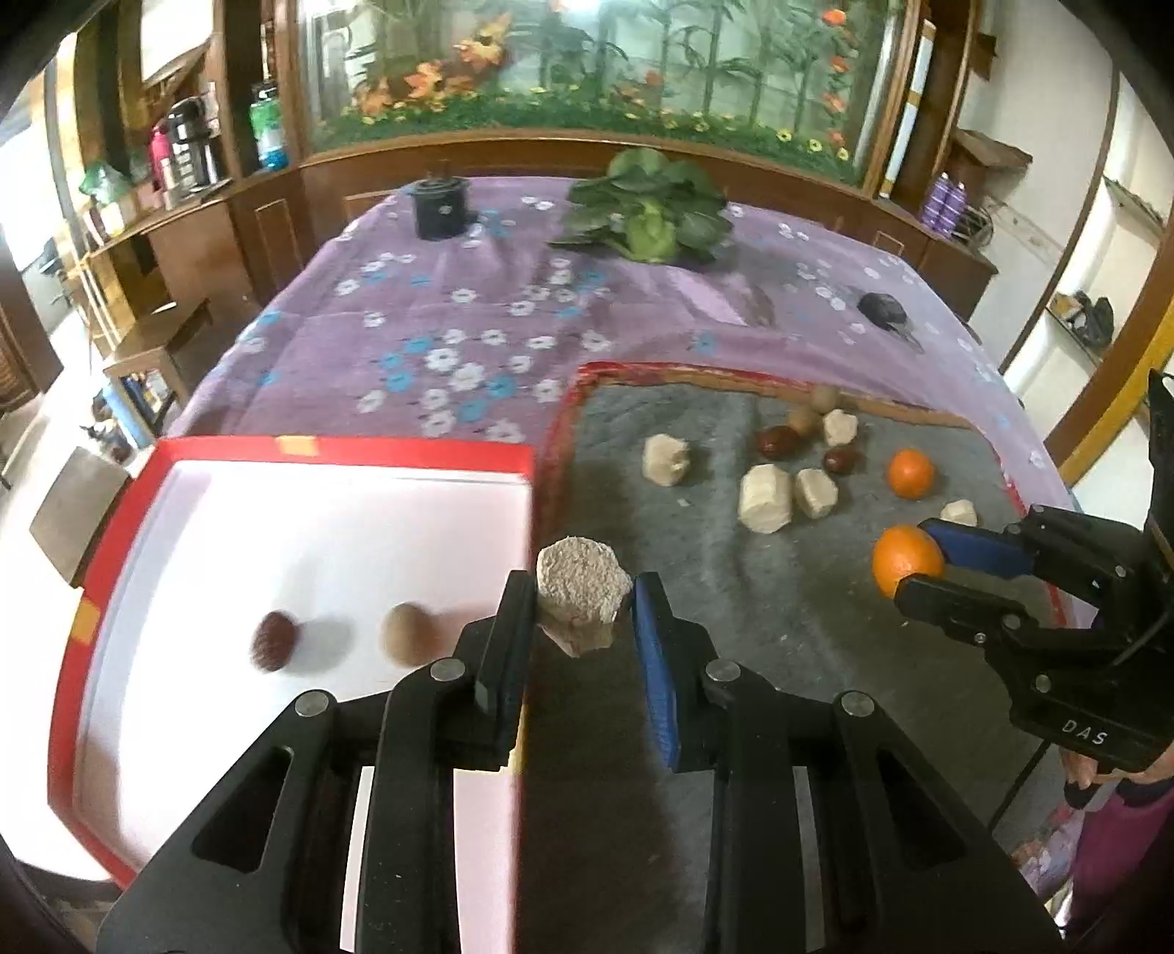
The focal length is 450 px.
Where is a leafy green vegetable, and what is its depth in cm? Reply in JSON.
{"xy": [650, 206], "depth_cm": 36.5}
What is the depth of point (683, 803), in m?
0.143
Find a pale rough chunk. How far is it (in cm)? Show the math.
Pixel: (582, 580)
Edge pixels: (582, 537), (587, 652)
Size in pixels = sqrt((587 - 582)^2 + (652 - 537)^2) = 115 px
True size: about 3.2 cm
Distance from the camera = focal length * true size / size in pixels = 450 * 3.2 / 115 = 12.5 cm
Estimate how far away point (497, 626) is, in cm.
9.4
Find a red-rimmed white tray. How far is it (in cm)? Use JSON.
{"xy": [309, 514], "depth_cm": 21.0}
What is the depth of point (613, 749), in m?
0.156
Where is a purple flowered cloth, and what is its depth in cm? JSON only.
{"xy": [441, 346], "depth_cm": 31.1}
